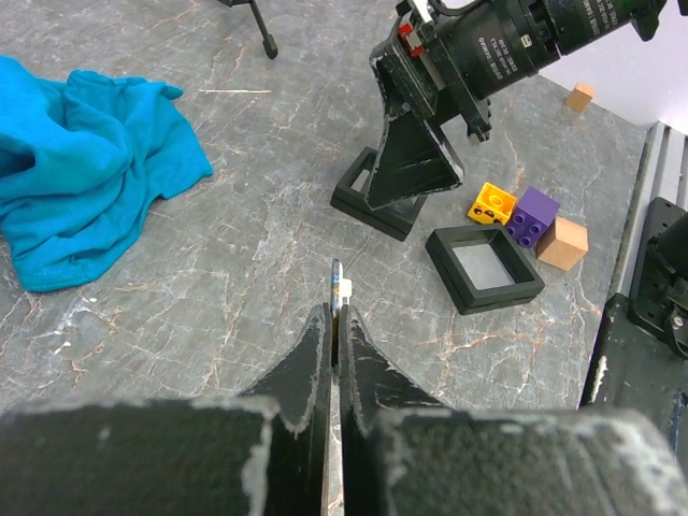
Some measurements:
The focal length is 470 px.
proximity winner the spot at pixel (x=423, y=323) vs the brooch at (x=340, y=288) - The brooch at (x=340, y=288)
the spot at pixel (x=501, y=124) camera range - 21.0 inches
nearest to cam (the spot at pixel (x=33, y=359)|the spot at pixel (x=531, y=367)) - The spot at pixel (x=33, y=359)
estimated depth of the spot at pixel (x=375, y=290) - 13.5 inches
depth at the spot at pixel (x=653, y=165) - 22.0 inches
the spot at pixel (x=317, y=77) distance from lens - 19.7 inches
